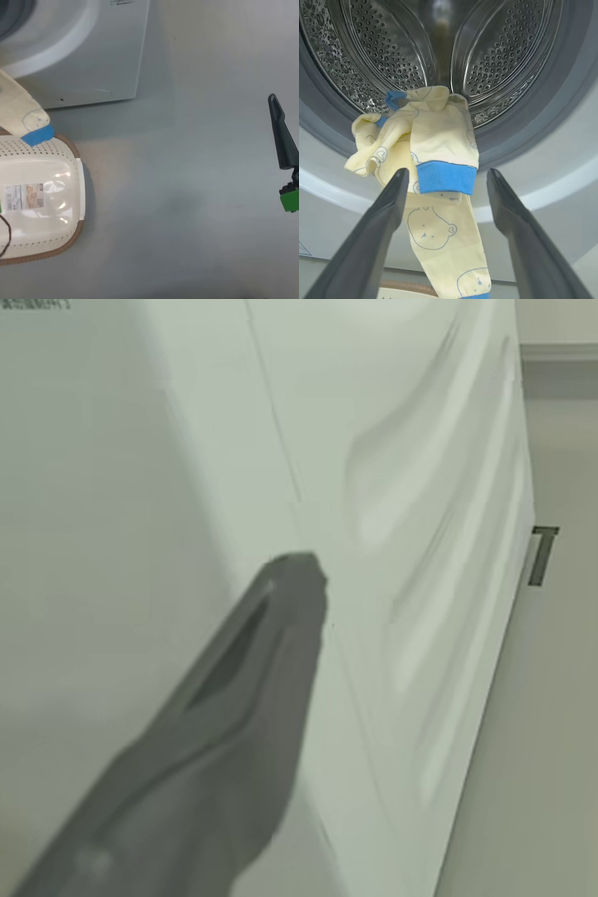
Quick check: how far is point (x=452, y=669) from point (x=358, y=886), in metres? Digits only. 0.16
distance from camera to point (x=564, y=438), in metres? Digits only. 0.86
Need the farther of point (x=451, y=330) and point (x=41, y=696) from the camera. point (x=451, y=330)
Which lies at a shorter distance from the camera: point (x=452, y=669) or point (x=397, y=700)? point (x=397, y=700)
